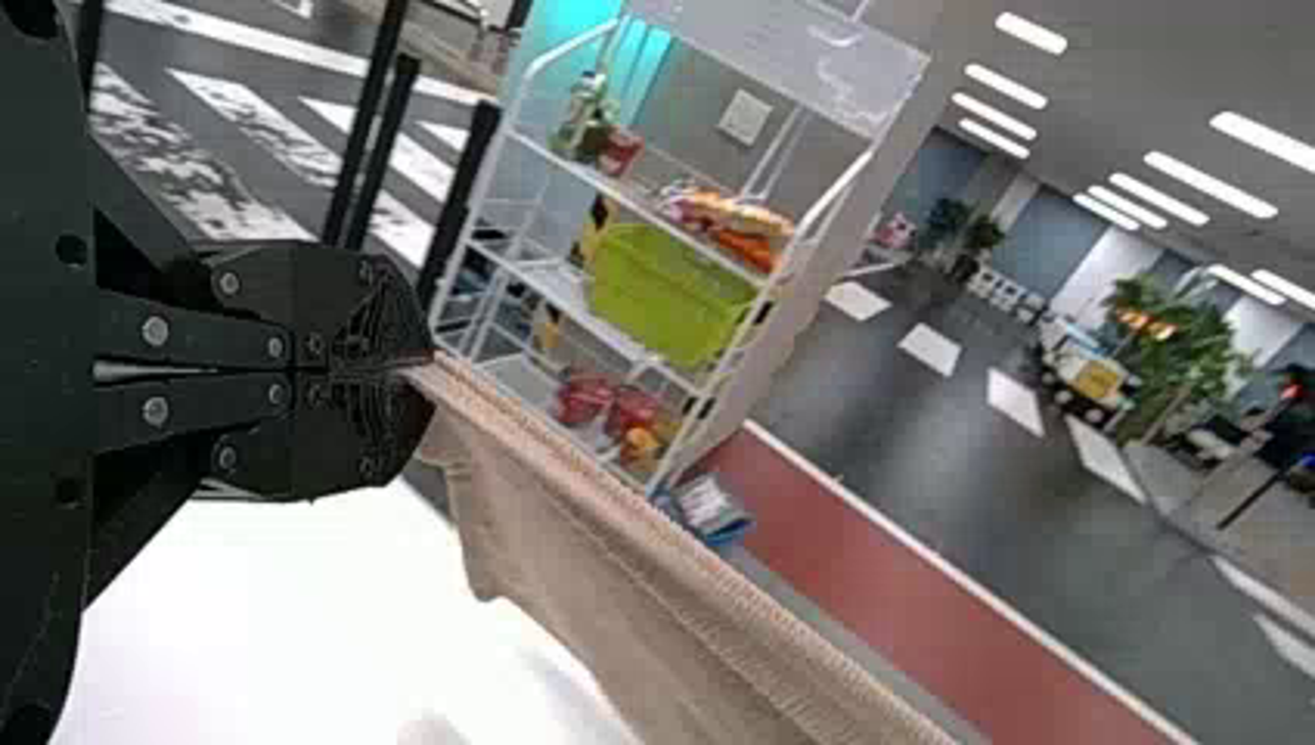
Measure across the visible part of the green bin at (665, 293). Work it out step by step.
Real size: about 34.5 cm
Edge pixels: (599, 253), (730, 336)
Apparent size = sqrt((730 - 599)^2 + (336 - 253)^2) = 155 px
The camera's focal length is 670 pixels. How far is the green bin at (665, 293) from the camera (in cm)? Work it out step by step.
Distance = focal length * real size / apparent size = 670 * 34.5 / 155 = 149.1 cm
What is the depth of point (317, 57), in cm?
529.1
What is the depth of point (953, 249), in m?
8.899
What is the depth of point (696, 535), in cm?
205.7
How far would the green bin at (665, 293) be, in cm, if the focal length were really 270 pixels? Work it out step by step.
Distance = focal length * real size / apparent size = 270 * 34.5 / 155 = 60.1 cm
